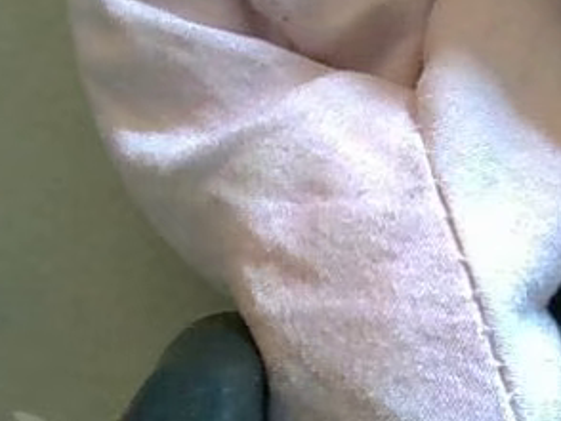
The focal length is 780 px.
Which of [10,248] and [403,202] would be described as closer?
[403,202]

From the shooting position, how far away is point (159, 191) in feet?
0.335

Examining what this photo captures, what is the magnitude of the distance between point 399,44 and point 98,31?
0.132ft

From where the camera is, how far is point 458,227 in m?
0.077

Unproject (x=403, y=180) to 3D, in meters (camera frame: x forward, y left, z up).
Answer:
(0.081, -0.013, 0.003)

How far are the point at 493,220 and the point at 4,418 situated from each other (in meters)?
0.098

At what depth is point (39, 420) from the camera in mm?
133

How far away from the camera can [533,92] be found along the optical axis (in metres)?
0.087

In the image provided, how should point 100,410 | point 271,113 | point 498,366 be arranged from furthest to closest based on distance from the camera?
1. point 100,410
2. point 271,113
3. point 498,366

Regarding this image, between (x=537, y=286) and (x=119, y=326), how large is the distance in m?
0.067

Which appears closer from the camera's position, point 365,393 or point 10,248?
point 365,393

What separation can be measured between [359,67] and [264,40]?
1.3 cm

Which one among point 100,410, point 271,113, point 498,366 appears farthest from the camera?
point 100,410

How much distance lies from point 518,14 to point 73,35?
6.2 cm

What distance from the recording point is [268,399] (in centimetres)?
8.1

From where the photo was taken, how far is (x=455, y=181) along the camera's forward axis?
0.264 feet

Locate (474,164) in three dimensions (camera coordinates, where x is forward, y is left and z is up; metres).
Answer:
(0.082, -0.021, 0.005)

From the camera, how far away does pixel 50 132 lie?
4.95 inches

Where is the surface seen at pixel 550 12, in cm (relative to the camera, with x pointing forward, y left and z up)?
(9.1, -3.2, 2.4)

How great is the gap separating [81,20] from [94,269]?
1.44 inches

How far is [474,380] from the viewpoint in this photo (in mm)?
71

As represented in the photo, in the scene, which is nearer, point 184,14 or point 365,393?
point 365,393

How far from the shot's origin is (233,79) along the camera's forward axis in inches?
3.81
